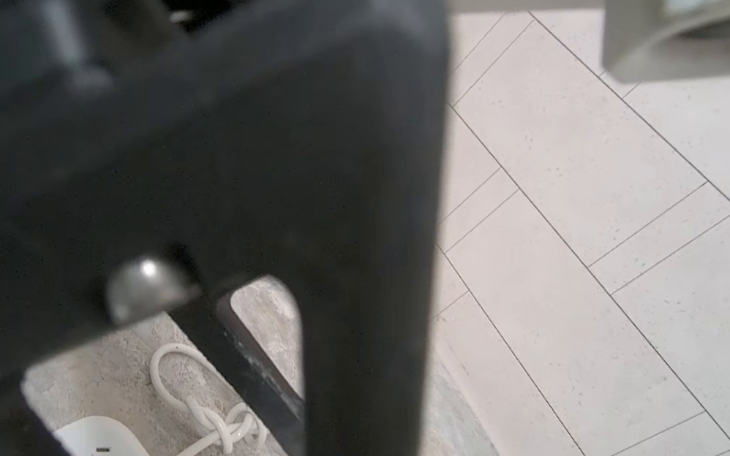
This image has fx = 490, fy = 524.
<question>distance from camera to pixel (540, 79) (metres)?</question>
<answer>I'd estimate 0.704 m.</answer>
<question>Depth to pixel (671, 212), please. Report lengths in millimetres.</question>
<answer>It's roughly 609 mm from the lens.</answer>
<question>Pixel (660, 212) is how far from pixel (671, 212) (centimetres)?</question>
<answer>0.9 cm</answer>
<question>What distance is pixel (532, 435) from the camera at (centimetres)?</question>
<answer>It's 63.8 cm away.</answer>
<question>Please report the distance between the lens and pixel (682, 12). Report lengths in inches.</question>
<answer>About 3.1 in.</answer>
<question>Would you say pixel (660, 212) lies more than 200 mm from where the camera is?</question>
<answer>Yes.</answer>
